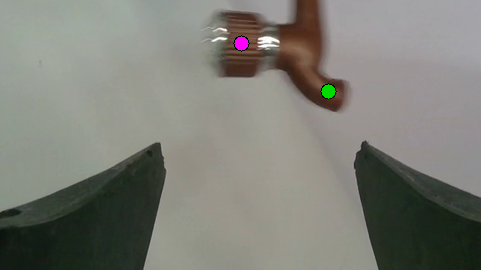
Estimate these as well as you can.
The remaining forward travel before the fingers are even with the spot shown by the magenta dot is 2 inches.
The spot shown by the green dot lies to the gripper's right.
